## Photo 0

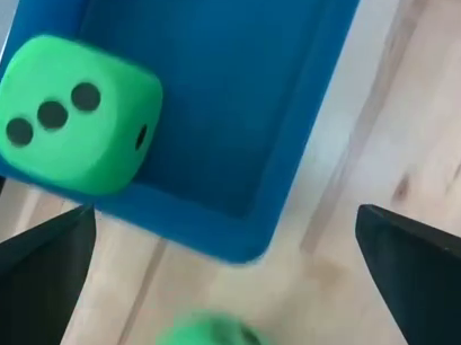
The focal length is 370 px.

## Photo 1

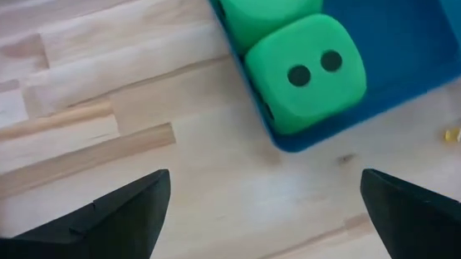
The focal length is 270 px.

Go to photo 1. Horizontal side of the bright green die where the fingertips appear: left
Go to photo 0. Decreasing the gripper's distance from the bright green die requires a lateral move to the left.
